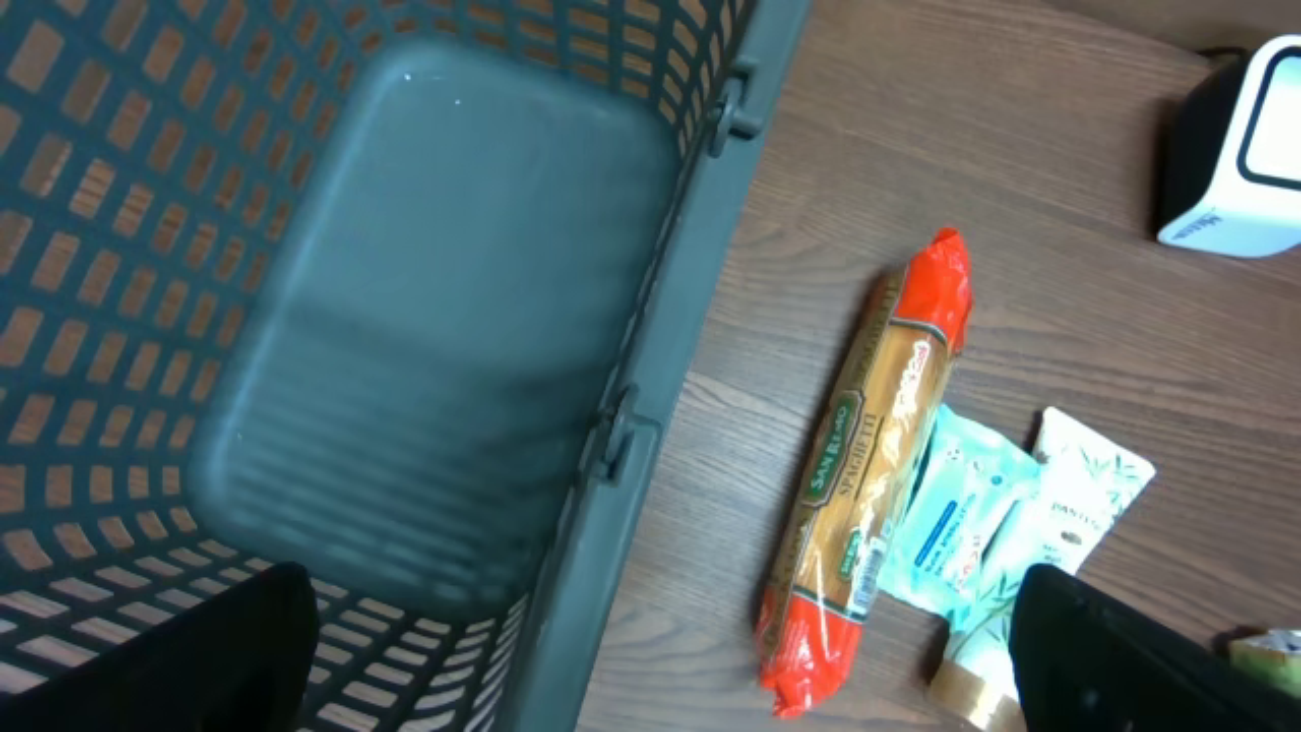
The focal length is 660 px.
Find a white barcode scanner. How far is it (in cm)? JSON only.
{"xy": [1230, 192], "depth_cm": 43.2}
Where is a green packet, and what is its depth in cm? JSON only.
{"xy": [978, 474], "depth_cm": 42.4}
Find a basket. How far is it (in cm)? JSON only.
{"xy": [373, 206], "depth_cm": 44.3}
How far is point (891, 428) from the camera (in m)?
0.399
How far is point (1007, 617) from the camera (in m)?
0.405
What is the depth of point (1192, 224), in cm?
46.2
